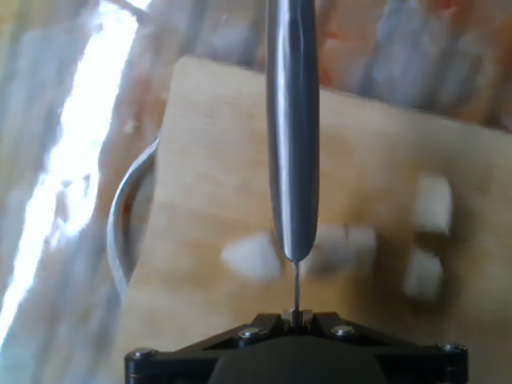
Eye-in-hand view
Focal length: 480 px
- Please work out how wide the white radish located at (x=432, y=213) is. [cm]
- Looks like 2.1 cm.
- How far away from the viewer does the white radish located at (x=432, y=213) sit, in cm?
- Its depth is about 29.3 cm.
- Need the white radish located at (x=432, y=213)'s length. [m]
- Approximately 0.035 m.
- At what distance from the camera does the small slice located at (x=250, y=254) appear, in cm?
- 31.2 cm from the camera.
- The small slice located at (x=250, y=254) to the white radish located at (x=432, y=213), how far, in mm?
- Estimated: 118 mm.
